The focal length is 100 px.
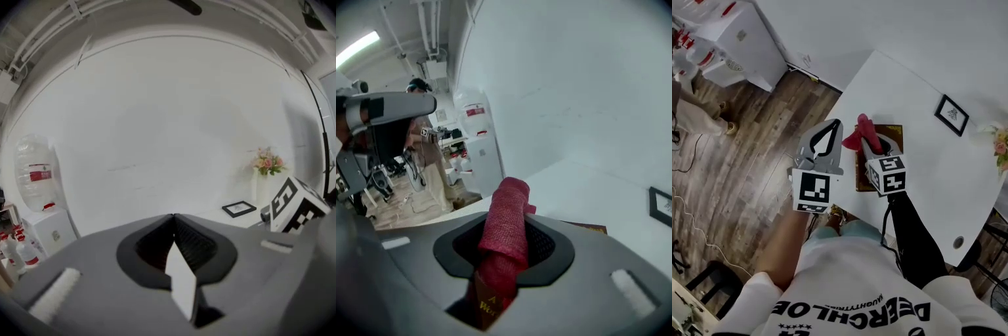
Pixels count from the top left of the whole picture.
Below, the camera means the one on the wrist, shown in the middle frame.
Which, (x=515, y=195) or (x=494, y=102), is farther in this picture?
(x=494, y=102)

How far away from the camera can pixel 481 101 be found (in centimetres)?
79.2

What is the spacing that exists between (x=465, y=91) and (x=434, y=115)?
4.242 meters

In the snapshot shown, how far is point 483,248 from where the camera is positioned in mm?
61

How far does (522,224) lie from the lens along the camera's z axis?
78mm

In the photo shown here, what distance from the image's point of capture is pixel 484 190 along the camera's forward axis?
105.8cm

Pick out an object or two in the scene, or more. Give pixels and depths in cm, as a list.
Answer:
- rolled red cloth (504,223): 7.3 cm

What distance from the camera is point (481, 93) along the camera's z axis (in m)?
0.791

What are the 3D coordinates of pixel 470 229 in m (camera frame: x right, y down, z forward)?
(-0.027, 0.050, 0.070)

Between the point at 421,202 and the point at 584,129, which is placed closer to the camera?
the point at 584,129

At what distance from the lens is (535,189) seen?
10.24 inches

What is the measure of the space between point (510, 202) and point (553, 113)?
39.7cm

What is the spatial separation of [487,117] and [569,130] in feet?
2.497

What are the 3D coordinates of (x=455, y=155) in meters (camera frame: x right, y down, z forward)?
(-1.008, -0.248, 1.937)

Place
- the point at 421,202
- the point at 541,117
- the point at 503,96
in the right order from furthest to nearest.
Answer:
the point at 421,202
the point at 503,96
the point at 541,117

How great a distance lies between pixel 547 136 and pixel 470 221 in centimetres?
43.9

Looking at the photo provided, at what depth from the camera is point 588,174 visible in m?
0.255

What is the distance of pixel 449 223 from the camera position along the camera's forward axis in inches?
2.85
